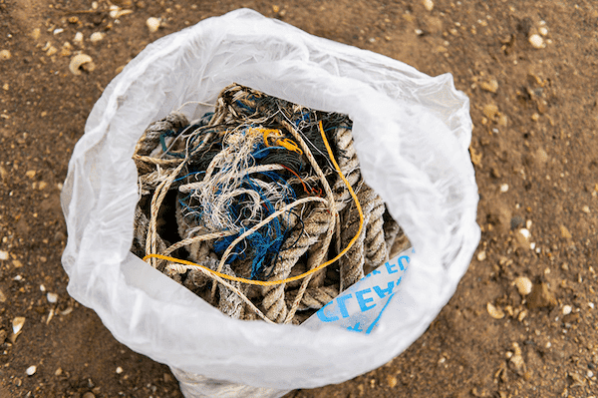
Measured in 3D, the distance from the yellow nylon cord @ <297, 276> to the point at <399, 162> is 15.9 centimetres.
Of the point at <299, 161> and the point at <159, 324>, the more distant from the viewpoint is the point at <299, 161>.
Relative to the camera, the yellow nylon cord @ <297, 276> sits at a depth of 55.1 centimetres.
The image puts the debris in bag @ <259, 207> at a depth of 59.7 centimetres.
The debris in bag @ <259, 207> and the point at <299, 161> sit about 7.1 centimetres from each other.
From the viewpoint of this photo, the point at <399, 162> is 49.4 centimetres away.
